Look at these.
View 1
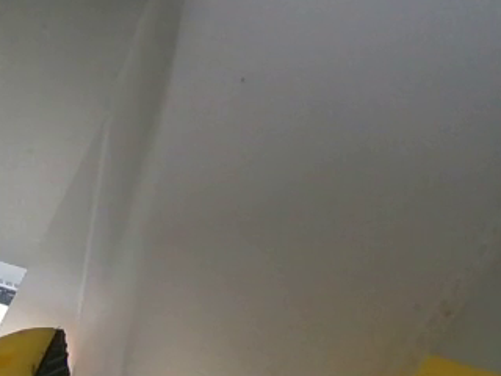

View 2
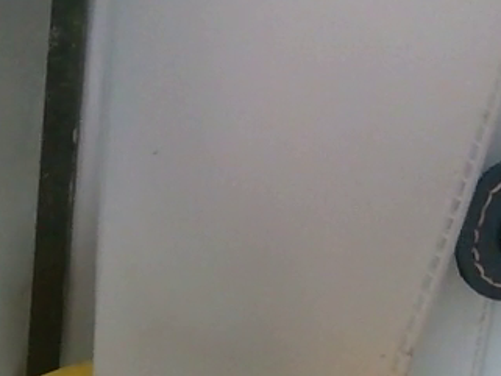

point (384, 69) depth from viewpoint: 62 millimeters.
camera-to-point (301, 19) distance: 61 millimeters.
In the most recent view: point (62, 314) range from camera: 99 millimeters.
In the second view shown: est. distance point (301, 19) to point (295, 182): 16 millimeters.
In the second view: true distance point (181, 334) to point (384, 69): 34 millimeters.
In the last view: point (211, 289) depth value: 63 millimeters.
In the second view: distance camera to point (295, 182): 62 millimeters.
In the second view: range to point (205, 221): 63 millimeters.
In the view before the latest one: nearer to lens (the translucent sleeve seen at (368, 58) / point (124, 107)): The translucent sleeve seen at (368, 58).
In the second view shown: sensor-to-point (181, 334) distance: 63 millimeters.
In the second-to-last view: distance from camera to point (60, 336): 88 millimeters.
